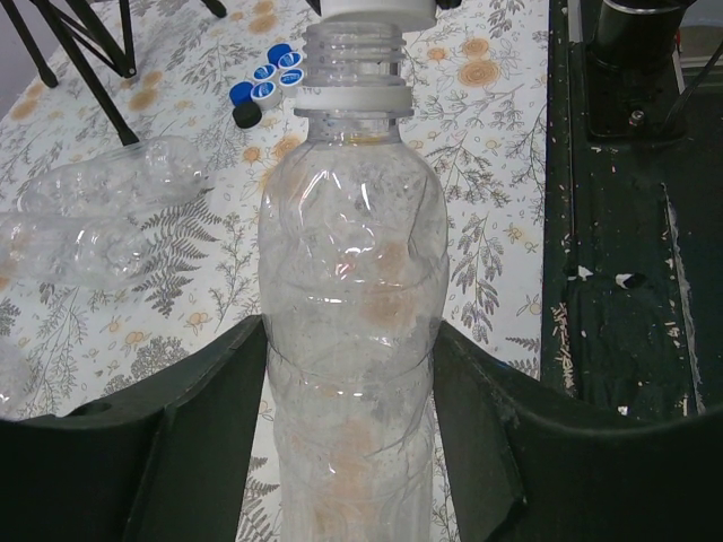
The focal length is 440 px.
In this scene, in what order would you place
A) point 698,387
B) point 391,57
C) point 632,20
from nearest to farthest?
point 391,57, point 698,387, point 632,20

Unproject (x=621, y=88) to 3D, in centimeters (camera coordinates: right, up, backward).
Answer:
(23.4, 16.2, -38.0)

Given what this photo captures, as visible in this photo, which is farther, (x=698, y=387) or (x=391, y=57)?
(x=698, y=387)

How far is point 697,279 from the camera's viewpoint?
11.52 inches

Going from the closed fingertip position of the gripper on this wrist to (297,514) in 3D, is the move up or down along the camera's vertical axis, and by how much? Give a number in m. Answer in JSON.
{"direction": "down", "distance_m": 0.063}

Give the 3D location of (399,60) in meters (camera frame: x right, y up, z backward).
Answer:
(0.012, 0.054, -0.111)

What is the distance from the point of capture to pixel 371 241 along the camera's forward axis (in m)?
0.111

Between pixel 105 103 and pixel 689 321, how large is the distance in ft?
1.809

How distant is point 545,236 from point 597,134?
0.107 meters

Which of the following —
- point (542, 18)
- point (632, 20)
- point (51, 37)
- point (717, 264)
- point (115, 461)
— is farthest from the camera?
point (51, 37)

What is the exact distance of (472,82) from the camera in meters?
0.431

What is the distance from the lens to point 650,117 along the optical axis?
0.358 m

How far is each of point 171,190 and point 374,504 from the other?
15.88 inches

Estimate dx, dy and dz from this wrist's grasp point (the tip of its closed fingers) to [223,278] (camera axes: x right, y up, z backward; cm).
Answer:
(-11.1, 1.5, -23.5)

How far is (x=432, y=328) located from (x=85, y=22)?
59.0cm

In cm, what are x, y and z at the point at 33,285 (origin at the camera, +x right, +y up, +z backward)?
(-31.8, -1.0, -43.6)

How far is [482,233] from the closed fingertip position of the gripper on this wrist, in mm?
229

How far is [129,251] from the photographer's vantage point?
0.424 m

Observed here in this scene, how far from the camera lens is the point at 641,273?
1.004 feet

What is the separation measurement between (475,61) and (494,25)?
0.197ft

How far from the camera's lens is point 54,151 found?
1.775ft

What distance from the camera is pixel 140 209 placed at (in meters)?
0.451

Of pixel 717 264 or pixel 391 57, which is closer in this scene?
pixel 391 57

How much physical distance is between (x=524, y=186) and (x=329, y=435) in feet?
0.977

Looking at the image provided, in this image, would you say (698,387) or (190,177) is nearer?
(698,387)

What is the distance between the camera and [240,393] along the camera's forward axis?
0.113 meters

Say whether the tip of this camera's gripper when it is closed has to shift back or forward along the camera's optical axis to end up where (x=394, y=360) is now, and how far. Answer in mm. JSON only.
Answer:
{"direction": "back", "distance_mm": 28}
